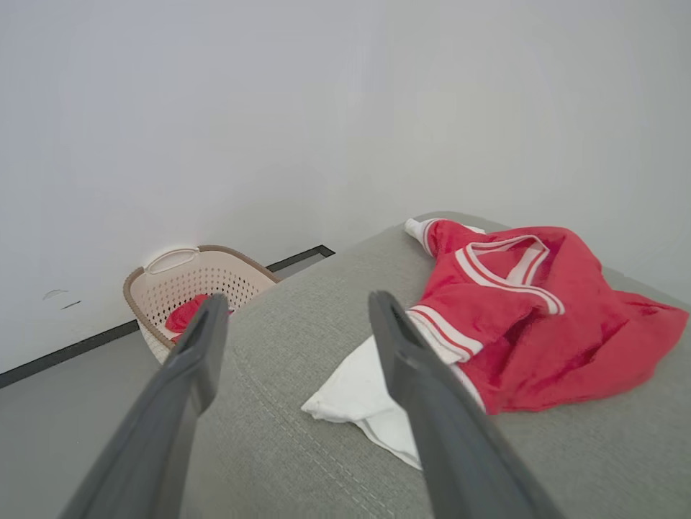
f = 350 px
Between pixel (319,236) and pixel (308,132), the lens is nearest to pixel (308,132).
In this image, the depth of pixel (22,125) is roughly 0.42 meters.
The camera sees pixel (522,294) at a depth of 0.28 meters.
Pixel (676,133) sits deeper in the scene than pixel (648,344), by 0.24 meters.
